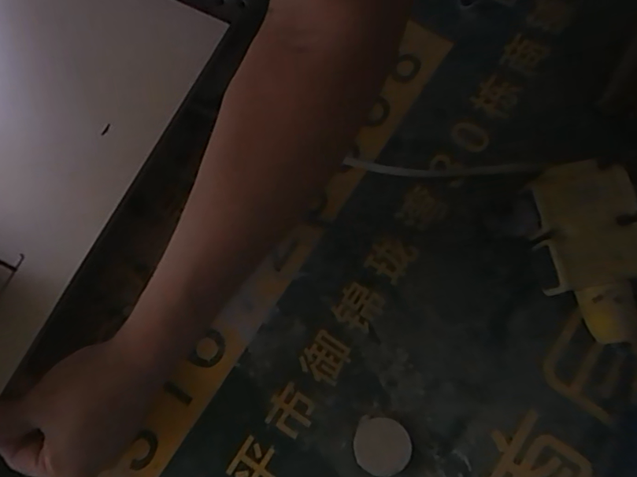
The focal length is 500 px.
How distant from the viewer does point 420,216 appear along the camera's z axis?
1.323ft

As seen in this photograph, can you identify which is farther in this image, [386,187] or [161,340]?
[386,187]

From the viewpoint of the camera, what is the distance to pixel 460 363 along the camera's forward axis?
375 mm

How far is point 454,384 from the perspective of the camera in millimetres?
372

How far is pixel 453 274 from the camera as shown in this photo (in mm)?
391

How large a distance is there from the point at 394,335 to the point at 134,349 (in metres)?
0.191

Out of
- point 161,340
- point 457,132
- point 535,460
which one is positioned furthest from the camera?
point 457,132

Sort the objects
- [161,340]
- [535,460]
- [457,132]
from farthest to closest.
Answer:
[457,132], [535,460], [161,340]

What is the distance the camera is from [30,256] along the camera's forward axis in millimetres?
350

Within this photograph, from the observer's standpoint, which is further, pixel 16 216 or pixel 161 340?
pixel 16 216

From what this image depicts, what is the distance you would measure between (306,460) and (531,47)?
38.0 centimetres

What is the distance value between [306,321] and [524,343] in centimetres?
16.7

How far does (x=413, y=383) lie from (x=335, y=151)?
0.189 m

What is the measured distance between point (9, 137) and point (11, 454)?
0.752ft

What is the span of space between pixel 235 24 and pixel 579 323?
0.357 meters

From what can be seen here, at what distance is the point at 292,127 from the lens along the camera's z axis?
0.274 m

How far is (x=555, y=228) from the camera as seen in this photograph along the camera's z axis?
14.51 inches

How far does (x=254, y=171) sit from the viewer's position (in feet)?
0.933

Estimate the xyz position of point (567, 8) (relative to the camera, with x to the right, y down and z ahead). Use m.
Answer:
(0.219, -0.202, 0.443)

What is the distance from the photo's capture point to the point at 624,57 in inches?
15.49

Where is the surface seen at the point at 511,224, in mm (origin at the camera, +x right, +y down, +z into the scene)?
(146, -10, 379)

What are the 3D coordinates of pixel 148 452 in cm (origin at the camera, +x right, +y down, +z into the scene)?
(-12.8, 16.1, 36.7)

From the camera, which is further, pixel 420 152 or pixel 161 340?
pixel 420 152
